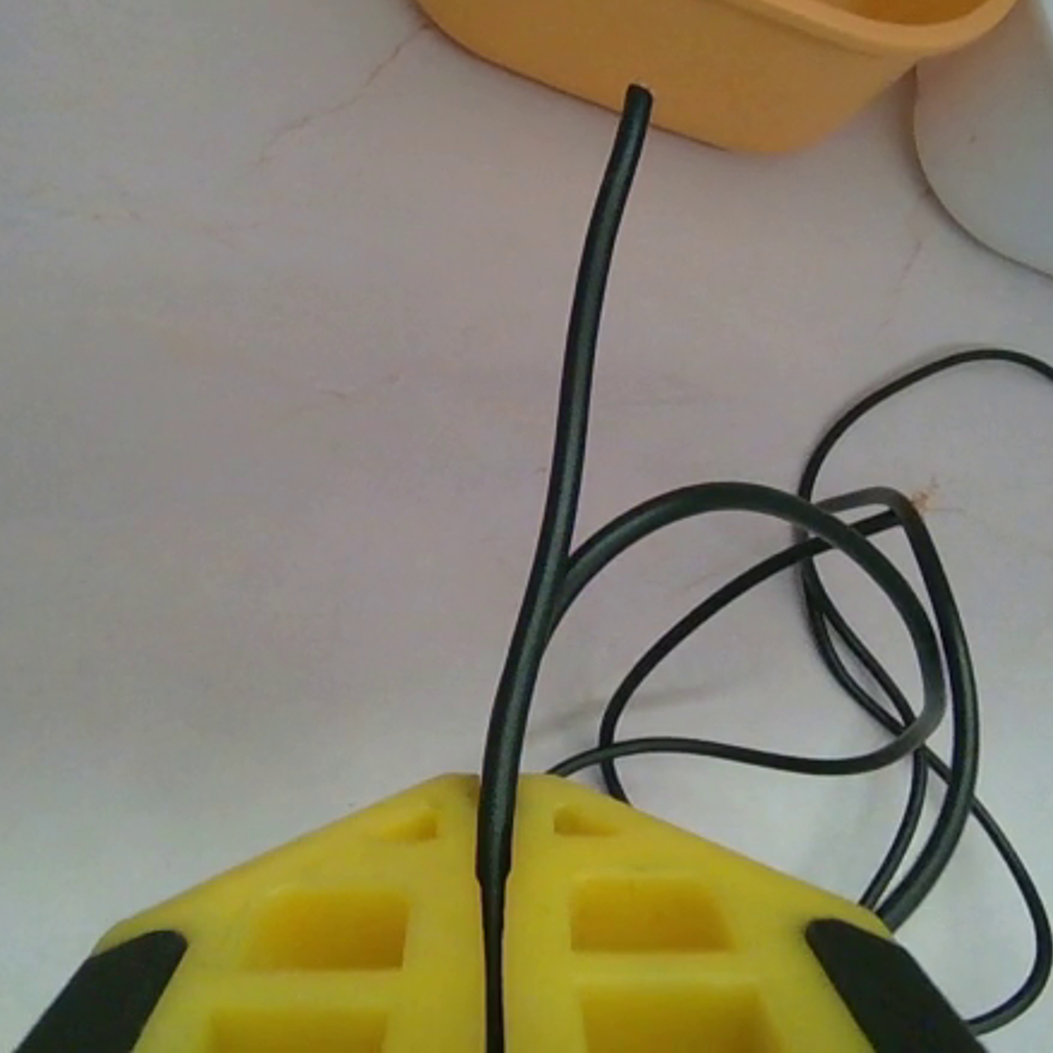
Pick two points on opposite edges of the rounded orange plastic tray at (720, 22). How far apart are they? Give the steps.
Physical size ≈ 13.6 cm
Opposite edges: (435, 27), (994, 27)
Size in the image = 994 - 435 = 559 px
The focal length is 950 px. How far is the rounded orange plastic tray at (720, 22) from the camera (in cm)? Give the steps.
Distance = focal length * physical size / size in the image = 950 * 13.6 / 559 = 23.1 cm
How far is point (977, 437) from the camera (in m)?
0.266
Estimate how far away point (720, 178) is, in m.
0.268
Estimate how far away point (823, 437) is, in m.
0.253
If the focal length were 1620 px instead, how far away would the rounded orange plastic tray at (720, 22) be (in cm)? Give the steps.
Distance = focal length * physical size / size in the image = 1620 * 13.6 / 559 = 39.4 cm
